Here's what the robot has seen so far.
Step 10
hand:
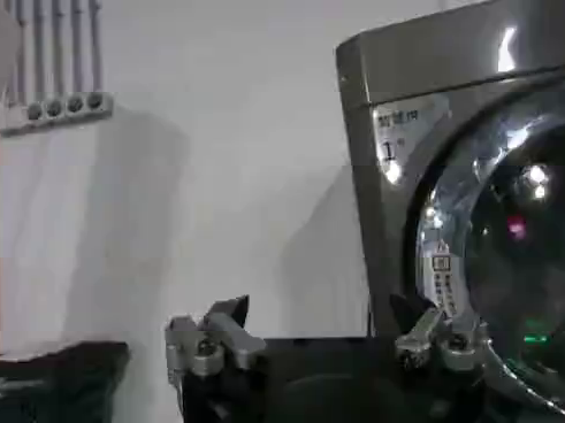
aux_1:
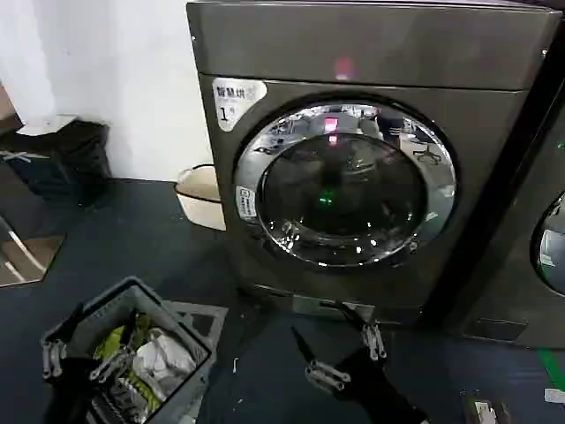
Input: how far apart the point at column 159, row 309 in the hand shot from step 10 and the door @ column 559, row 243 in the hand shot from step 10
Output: 1.39 m
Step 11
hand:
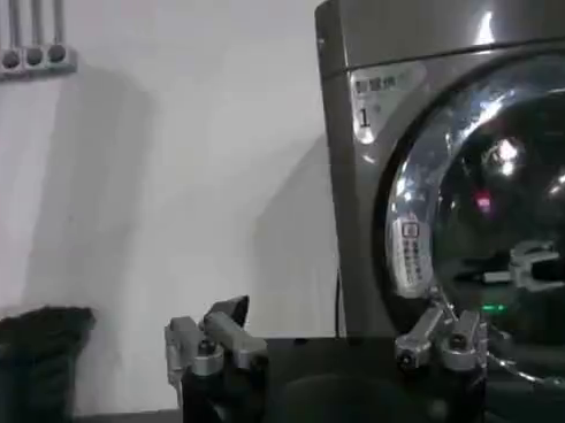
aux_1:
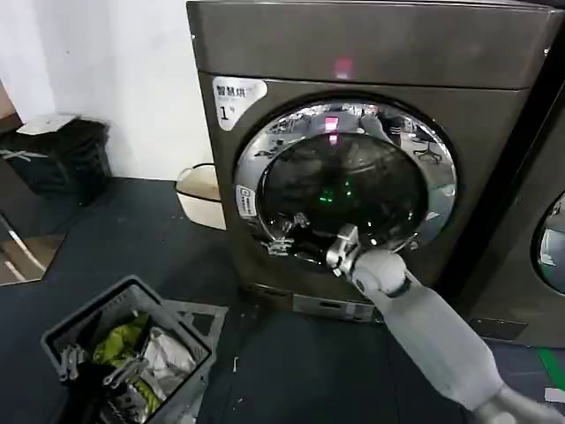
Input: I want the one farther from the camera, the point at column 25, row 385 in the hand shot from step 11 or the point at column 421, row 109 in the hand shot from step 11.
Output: The point at column 25, row 385 in the hand shot from step 11
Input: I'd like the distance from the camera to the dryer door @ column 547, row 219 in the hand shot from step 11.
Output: 0.60 m
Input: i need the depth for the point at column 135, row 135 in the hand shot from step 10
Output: 1.70 m
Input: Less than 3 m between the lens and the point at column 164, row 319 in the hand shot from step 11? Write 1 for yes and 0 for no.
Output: 1
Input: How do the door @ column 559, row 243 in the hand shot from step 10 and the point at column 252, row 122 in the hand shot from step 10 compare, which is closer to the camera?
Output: The door @ column 559, row 243 in the hand shot from step 10
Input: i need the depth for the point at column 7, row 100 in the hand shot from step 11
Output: 1.68 m
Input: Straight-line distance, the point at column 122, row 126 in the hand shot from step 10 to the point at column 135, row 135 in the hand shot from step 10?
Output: 0.08 m
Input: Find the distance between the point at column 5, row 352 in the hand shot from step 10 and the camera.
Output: 1.64 m
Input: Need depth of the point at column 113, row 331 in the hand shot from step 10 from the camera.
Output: 1.57 m
